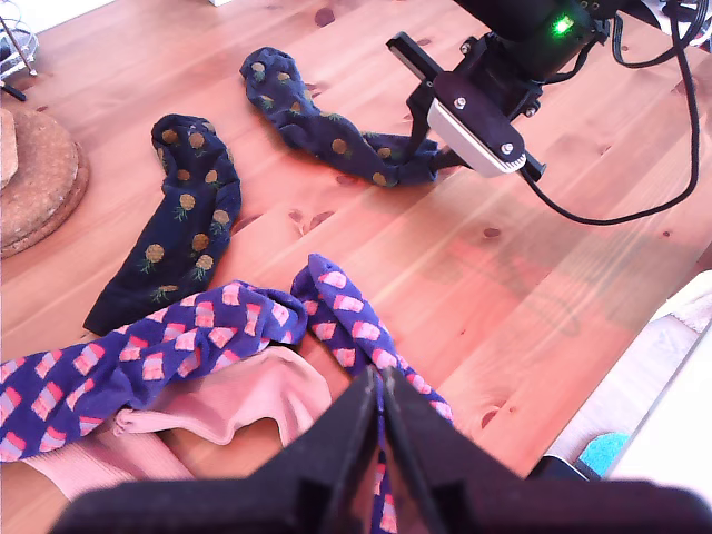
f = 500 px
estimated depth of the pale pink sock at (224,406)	37.9 cm.
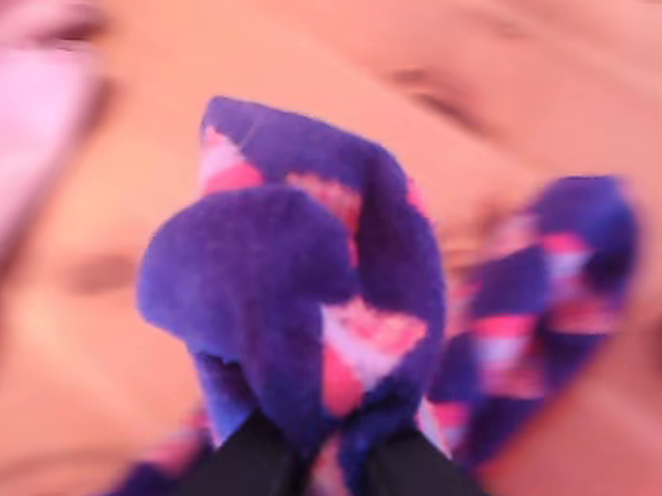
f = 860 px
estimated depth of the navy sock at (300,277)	11.0 cm.
